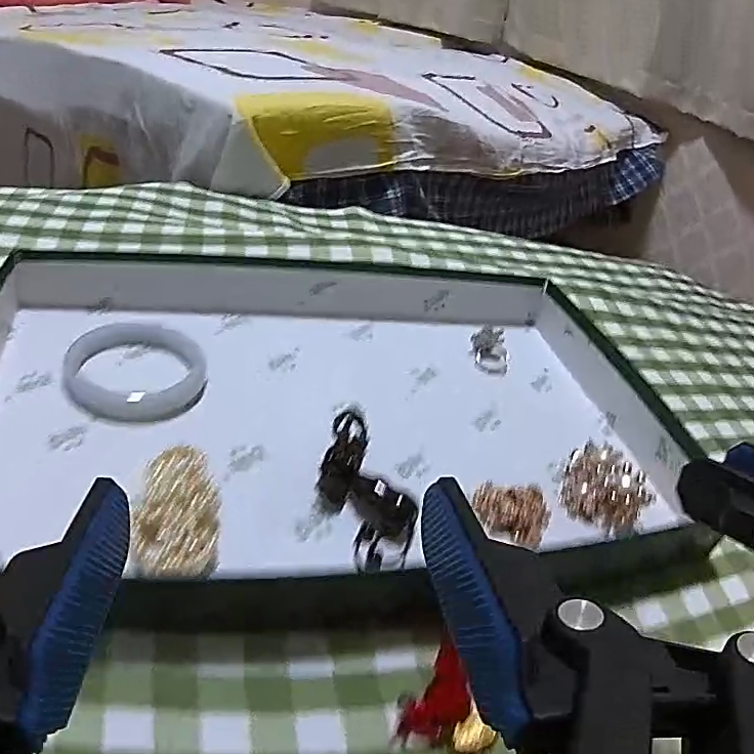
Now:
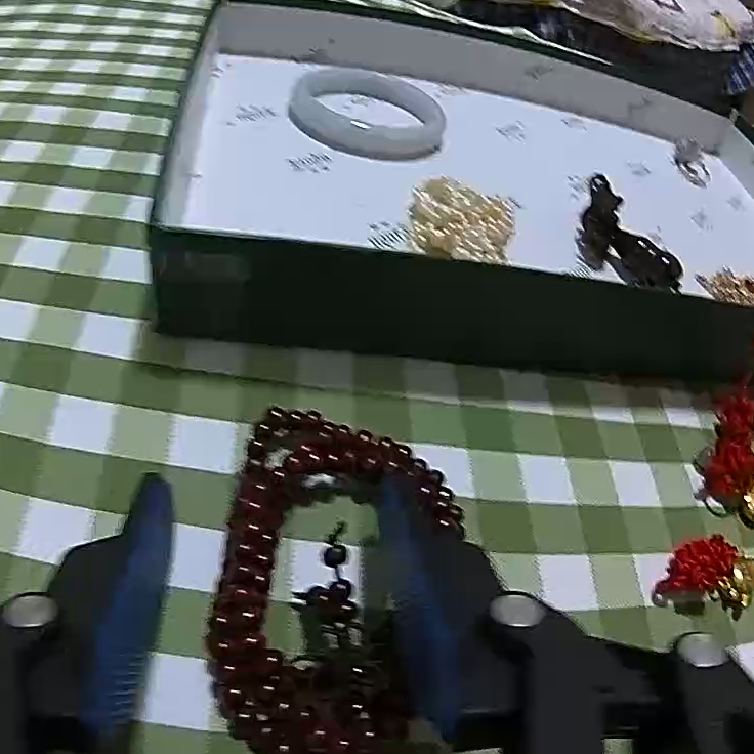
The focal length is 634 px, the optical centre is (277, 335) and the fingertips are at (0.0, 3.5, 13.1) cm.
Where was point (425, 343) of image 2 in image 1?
[121, 621]
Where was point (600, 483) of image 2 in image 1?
[282, 735]
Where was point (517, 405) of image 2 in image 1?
[209, 668]
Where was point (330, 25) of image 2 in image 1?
[113, 274]
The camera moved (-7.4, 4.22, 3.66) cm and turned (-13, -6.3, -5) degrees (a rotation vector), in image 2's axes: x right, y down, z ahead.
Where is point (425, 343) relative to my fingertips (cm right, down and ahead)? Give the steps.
Match in image 1: (121, 621)
Lens distortion: too large to triangulate
Depth by eye ≈ 16.7 cm
Right of the camera = (x − centre x) × depth ÷ focal length = (425 − 277) × 16.7 ÷ 634 = 3.9 cm
Down from the camera = (y − centre y) × depth ÷ focal length = (343 − 335) × 16.7 ÷ 634 = 0.2 cm
Offset = (right, down, depth) − fingertips = (3.9, 0.2, 16.7) − (0.0, 3.5, 13.1) = (3.9, -3.3, 3.6) cm
Between the fingers? no
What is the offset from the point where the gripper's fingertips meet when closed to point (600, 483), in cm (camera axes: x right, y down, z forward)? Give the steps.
Match in image 1: (282, 735)
Lens distortion: too large to triangulate
Depth by eye ≈ 14.9 cm
Right of the camera ≈ 8.6 cm
Down from the camera ≈ 3.9 cm
Offset = (right, down, depth) − fingertips = (8.6, 3.9, 14.9) − (0.0, 3.5, 13.1) = (8.6, 0.4, 1.8) cm
Between the fingers? no
